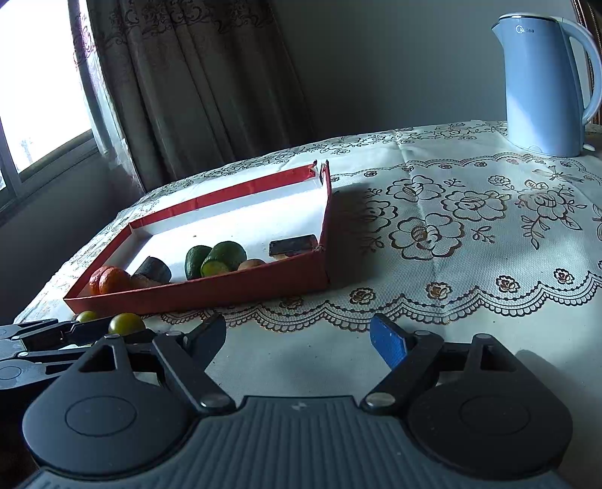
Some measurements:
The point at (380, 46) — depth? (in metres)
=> approx. 0.863 metres
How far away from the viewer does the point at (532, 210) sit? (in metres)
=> approx. 0.197 metres
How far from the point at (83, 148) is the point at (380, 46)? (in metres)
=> approx. 1.169 metres
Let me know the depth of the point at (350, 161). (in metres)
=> approx. 0.426 metres
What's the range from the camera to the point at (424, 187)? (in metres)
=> approx. 0.289 metres
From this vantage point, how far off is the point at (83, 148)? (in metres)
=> approx. 0.717 metres
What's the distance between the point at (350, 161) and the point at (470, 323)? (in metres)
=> approx. 0.341 metres
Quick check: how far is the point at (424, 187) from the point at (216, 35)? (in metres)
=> approx. 0.983 metres
